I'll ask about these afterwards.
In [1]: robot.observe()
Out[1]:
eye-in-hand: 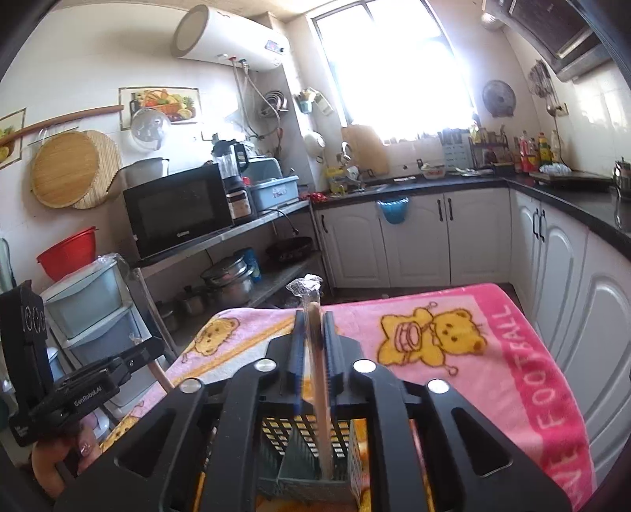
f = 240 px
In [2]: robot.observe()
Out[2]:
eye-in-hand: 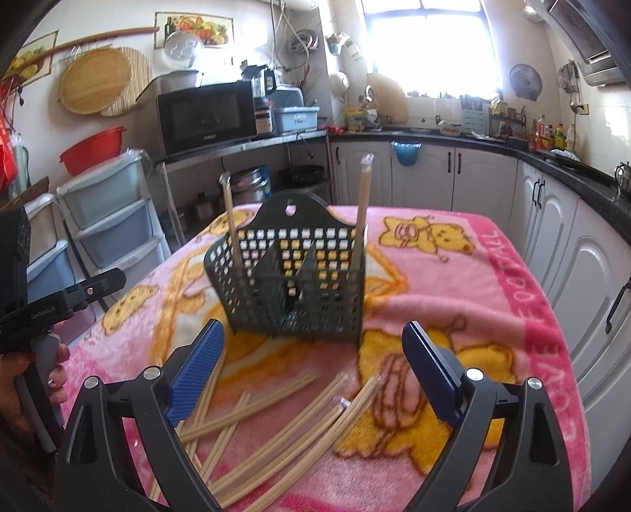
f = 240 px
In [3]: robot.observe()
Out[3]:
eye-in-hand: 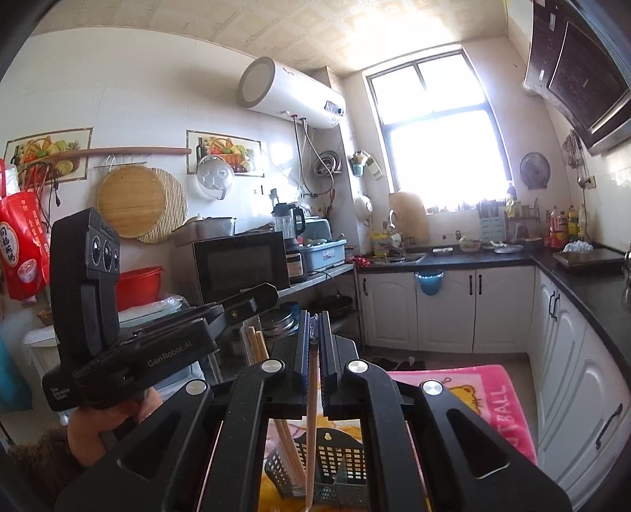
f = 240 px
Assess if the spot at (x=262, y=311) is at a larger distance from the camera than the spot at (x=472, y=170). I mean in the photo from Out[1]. no
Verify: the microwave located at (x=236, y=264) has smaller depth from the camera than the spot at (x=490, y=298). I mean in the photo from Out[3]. yes
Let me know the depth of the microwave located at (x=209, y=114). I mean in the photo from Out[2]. 0.74 m
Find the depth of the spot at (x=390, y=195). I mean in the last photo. 2.02 m
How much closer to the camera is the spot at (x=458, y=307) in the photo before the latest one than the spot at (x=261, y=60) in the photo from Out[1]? 1.05 m
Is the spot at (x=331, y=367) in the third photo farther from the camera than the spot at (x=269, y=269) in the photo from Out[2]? no
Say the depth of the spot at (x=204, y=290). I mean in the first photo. 1.11 m
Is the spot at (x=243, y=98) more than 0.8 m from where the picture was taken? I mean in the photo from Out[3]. yes
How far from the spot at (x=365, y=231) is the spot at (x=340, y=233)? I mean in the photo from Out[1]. 0.17 m
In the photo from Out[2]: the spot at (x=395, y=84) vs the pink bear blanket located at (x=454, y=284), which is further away the spot at (x=395, y=84)
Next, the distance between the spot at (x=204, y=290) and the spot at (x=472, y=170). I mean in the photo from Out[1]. 1.79 m
